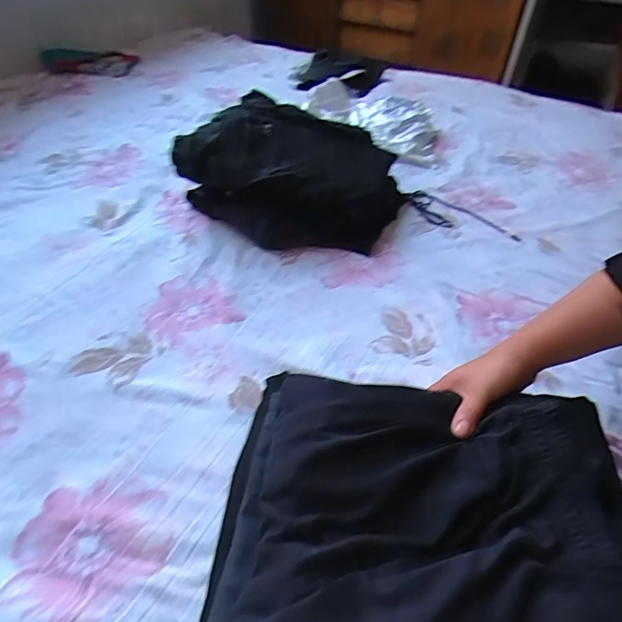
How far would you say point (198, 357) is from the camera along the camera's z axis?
0.629 metres

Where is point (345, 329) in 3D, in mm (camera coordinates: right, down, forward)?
(53, 29, 673)

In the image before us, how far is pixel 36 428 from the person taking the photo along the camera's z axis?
54.4cm

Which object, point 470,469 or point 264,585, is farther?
point 470,469

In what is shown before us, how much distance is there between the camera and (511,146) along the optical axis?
1.161 meters

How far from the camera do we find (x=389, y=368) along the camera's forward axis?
622 mm

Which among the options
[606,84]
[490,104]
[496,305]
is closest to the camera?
[496,305]

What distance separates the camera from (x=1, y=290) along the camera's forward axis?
684 millimetres

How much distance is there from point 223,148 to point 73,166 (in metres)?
0.460

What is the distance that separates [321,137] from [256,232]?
0.220m

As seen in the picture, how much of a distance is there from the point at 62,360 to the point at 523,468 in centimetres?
58.2

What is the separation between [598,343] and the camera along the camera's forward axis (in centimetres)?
42.5

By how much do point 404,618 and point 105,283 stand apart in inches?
24.79

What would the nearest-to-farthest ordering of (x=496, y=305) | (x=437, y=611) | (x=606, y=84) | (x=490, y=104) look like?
(x=437, y=611)
(x=496, y=305)
(x=490, y=104)
(x=606, y=84)

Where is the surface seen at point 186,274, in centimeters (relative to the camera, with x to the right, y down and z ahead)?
(-21.4, -6.3, 74.5)

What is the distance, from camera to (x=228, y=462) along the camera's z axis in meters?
0.522

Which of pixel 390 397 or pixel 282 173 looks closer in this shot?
pixel 390 397

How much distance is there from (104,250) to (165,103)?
81.8 cm

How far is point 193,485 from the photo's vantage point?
0.502m

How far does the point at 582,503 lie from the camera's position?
36.9 cm

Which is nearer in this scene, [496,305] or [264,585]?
[264,585]

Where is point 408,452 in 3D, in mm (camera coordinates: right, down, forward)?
(91, 132, 404)

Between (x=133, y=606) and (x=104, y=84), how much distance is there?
5.001 ft
